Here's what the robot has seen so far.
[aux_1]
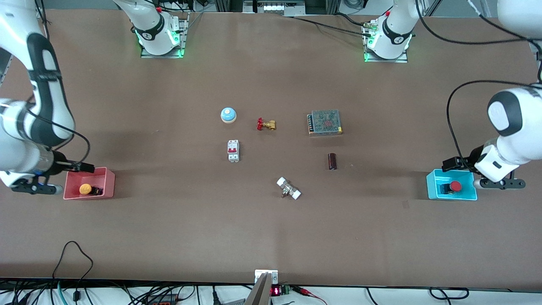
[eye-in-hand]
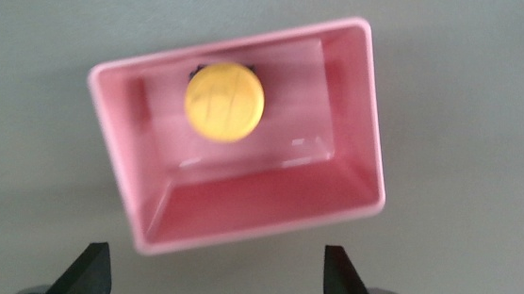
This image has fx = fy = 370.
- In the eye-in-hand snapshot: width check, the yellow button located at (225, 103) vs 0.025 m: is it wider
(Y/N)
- Y
